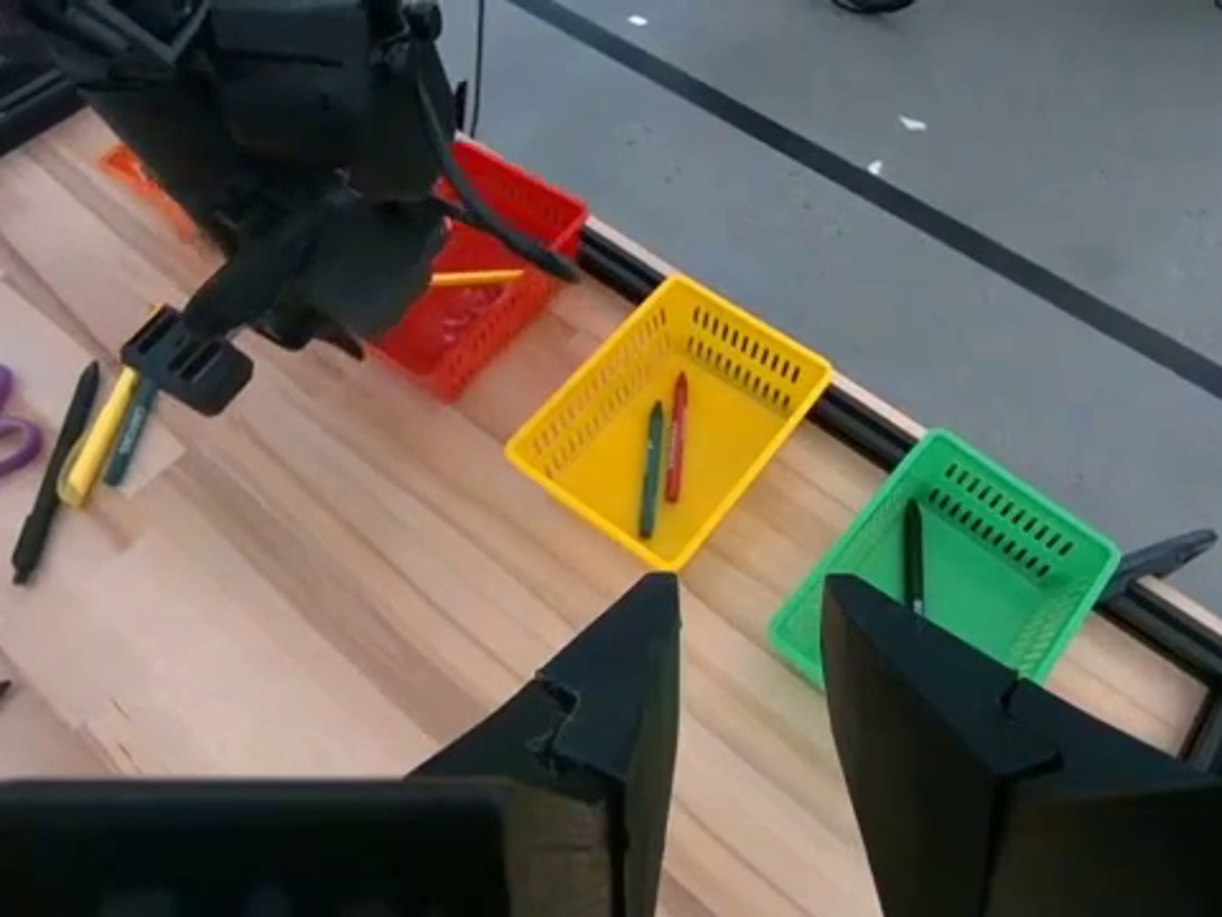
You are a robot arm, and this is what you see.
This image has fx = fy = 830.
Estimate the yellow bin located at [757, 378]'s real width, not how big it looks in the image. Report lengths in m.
Just about 0.152 m.
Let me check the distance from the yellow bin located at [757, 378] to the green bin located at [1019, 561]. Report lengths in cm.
Around 18.2 cm, point to point.
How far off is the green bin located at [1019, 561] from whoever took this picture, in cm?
Around 45.7 cm.
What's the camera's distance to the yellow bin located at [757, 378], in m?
Approximately 0.498 m.
